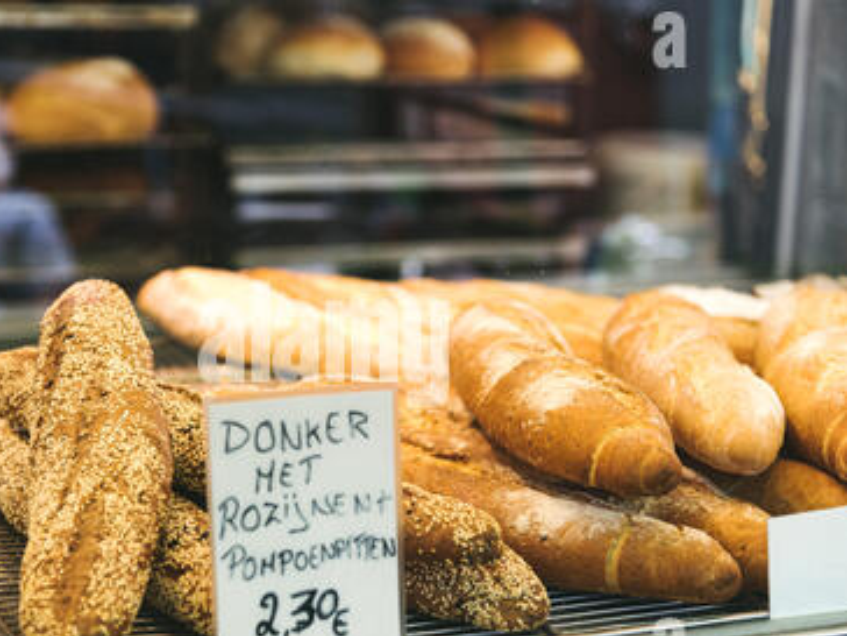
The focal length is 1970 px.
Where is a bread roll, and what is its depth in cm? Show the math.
Location: (582, 534)
Opposite edges: (403, 467), (736, 592)
Size in the image = √((736 - 403)² + (592 - 467)²) = 356 px
True size ≈ 20.6 cm
Distance from the camera = focal length × true size / size in the image = 1970 × 20.6 / 356 = 114.0 cm
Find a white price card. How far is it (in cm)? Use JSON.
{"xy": [305, 527], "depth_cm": 105.5}
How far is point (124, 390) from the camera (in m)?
1.15
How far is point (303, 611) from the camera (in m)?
1.05
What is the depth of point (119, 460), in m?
1.09
